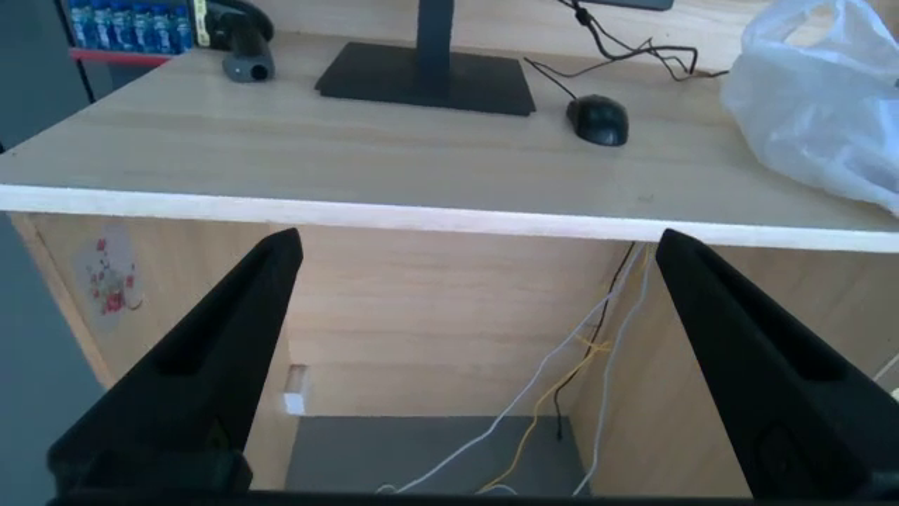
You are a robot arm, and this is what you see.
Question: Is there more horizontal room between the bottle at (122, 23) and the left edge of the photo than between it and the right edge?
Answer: no

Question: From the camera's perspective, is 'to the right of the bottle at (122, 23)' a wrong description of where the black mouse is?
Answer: no

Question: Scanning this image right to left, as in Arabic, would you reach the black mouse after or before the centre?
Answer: before

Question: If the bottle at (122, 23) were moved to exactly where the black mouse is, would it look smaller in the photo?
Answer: no

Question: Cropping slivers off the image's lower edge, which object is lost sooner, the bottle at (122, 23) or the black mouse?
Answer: the black mouse

